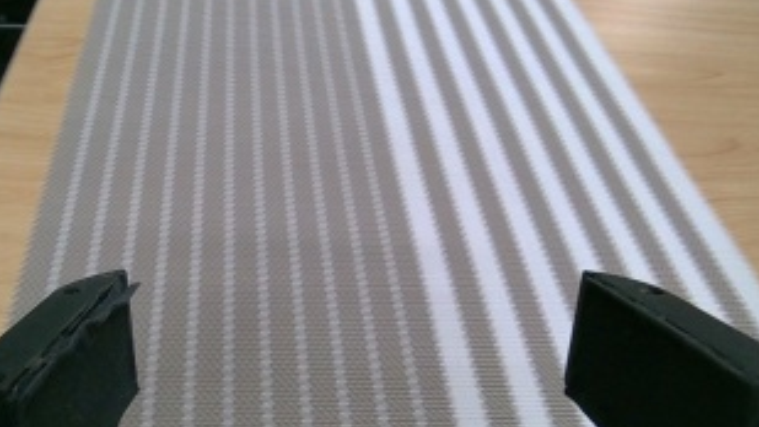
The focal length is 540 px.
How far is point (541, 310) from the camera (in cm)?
20.8
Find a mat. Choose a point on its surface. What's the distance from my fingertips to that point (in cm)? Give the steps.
Where the fingertips would meet: at (350, 303), depth ≈ 11.4 cm
Mat: at (362, 217), depth ≈ 22.6 cm
Forward = object depth - fingertip depth = 22.6 - 11.4 = 11.2 cm
Right of the fingertips ≈ 1.5 cm
Down from the fingertips ≈ -2.9 cm
Straight-line distance = √(forward² + right² + down²) = √(11.2² + 1.5² + (-2.9)²) = 11.7 cm
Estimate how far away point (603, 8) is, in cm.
35.1
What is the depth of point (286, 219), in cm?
22.1
